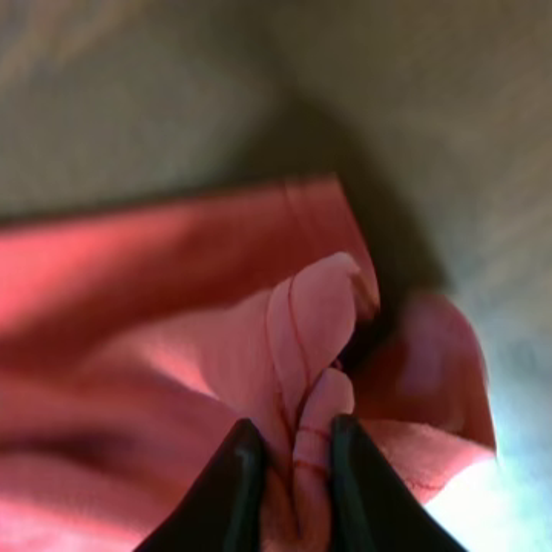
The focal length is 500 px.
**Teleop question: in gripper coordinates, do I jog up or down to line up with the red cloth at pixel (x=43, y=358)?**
Down.

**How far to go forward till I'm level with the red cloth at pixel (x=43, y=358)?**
Approx. 10.9 centimeters.

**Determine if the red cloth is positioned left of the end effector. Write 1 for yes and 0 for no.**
1

